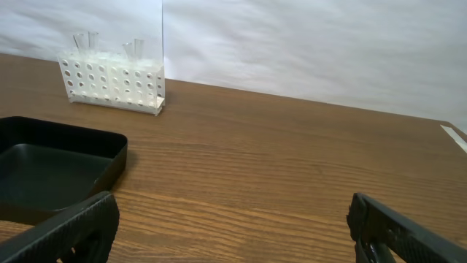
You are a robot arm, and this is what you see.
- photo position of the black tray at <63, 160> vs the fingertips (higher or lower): higher
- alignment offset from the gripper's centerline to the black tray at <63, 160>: 24.2 centimeters left, 11.8 centimeters down
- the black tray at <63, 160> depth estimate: 33.4 centimeters
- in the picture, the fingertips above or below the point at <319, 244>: above
